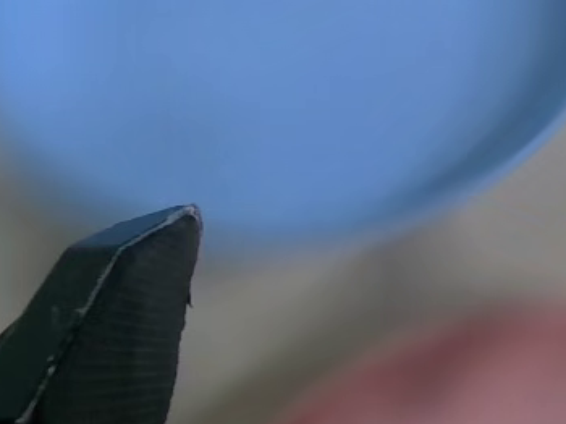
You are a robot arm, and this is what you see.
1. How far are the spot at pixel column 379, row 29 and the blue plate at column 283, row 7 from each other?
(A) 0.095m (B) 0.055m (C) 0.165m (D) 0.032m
D
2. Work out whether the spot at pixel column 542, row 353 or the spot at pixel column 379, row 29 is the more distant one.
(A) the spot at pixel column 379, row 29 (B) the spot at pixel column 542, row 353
A
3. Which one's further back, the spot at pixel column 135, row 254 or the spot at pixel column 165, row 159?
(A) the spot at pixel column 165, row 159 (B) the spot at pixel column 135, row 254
A
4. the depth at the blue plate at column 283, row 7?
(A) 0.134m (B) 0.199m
B
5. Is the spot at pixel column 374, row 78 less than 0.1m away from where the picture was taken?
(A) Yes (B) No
B
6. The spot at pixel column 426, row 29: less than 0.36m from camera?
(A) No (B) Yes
B
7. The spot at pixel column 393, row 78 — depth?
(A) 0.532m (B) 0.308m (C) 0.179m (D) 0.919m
C
